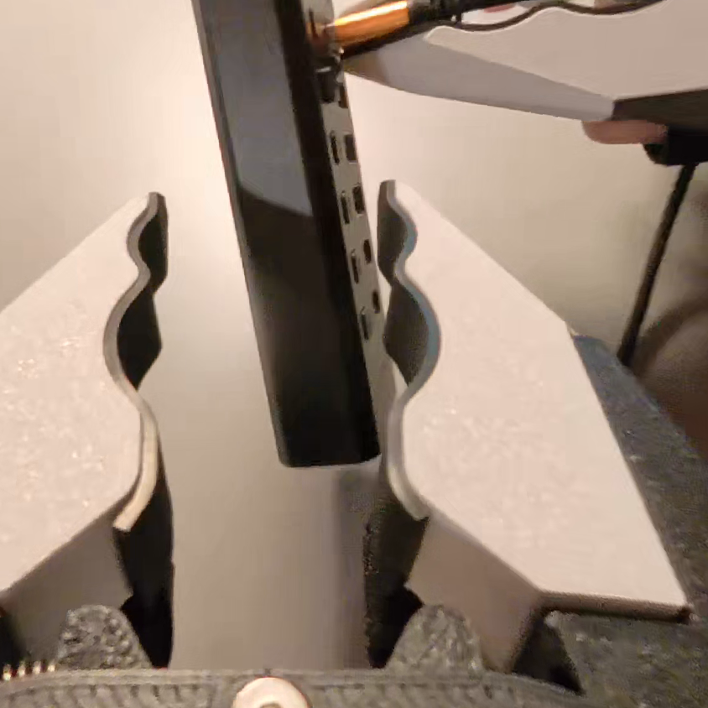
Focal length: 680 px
(1) Compute the norm of the vector from the black hub near (x=248, y=20) to the spot at (x=543, y=135). I need it in cm. Just the number.
Solution: 17.1
(2) What depth does the camera see the black hub near (x=248, y=20) at (cm)? Just the number.
Solution: 13.0
(3) Which is further off, the spot at (x=564, y=205) or the spot at (x=157, y=257)?
Solution: spot at (x=564, y=205)
